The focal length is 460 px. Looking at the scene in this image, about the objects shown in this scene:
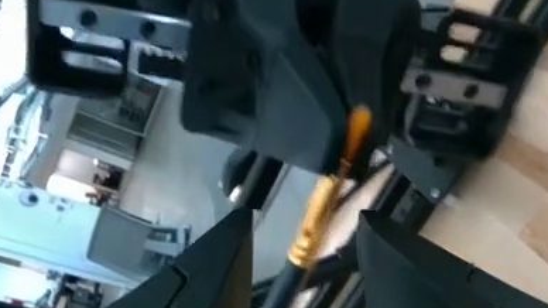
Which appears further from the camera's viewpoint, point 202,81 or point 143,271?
point 143,271

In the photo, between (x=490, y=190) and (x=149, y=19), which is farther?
(x=490, y=190)

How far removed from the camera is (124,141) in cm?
496.7

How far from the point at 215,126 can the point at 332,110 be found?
0.060 meters

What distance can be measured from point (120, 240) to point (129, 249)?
8.2 centimetres

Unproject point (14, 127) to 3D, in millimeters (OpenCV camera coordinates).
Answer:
(-2558, -258, 4429)

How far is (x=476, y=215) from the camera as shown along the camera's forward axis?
1.412ft

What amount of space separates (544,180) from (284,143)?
1.123 ft

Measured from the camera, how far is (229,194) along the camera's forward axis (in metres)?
0.868

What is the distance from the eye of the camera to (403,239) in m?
0.087

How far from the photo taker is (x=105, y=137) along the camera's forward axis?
4.885 metres

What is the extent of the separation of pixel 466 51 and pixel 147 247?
3169 mm

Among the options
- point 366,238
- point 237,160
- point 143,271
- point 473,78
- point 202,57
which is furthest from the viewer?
point 143,271

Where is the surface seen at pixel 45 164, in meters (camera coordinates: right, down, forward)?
(-2.316, 0.107, 4.574)

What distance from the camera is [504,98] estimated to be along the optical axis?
18.1 cm

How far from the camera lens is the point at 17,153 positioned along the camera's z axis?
14.508 ft

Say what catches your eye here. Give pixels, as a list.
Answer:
- thin brush (321, 206)

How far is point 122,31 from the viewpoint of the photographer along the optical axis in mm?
155
